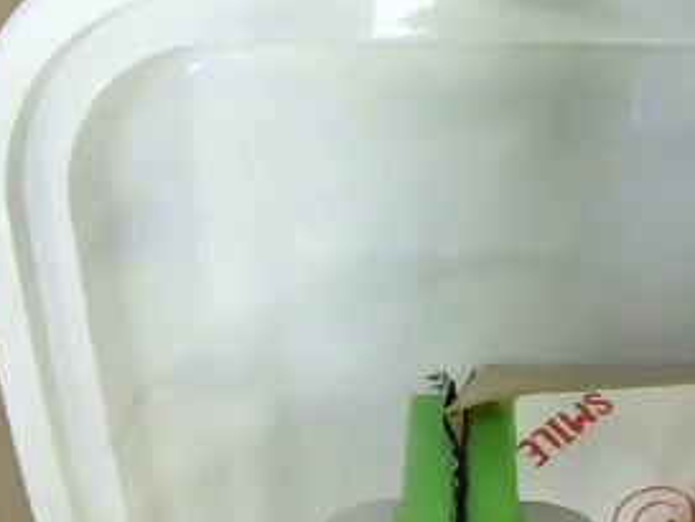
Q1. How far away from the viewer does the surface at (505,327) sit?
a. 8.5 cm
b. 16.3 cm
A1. b. 16.3 cm

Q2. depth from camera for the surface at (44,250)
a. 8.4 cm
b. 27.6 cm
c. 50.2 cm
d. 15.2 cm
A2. d. 15.2 cm

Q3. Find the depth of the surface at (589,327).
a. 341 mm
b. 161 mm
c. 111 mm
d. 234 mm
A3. b. 161 mm

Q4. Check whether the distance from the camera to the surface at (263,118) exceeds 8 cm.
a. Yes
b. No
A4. a. Yes

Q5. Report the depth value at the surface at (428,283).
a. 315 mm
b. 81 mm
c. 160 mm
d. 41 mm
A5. c. 160 mm

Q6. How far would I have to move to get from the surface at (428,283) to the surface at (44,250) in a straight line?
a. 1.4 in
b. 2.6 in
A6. b. 2.6 in

